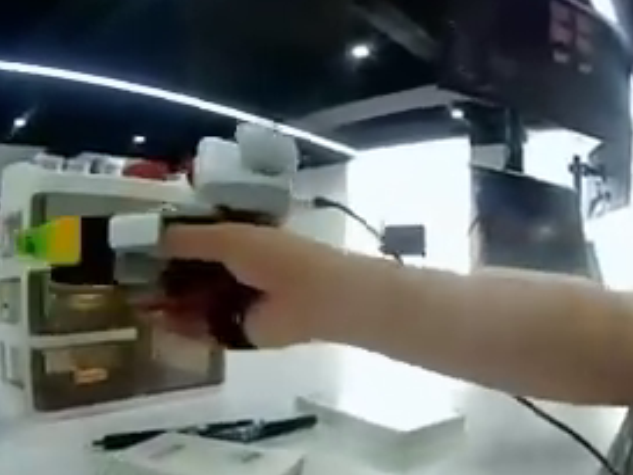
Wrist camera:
<question>Give the depth of the point at (311, 246) relative to the camera. In inches, please.</question>
<answer>12.1 inches</answer>
<question>Is the point at (128, 378) or the point at (70, 40) the nearer one?</question>
<answer>The point at (128, 378)</answer>
<question>what depth is the point at (68, 471) at
In inches, please.</question>
<answer>10.6 inches</answer>
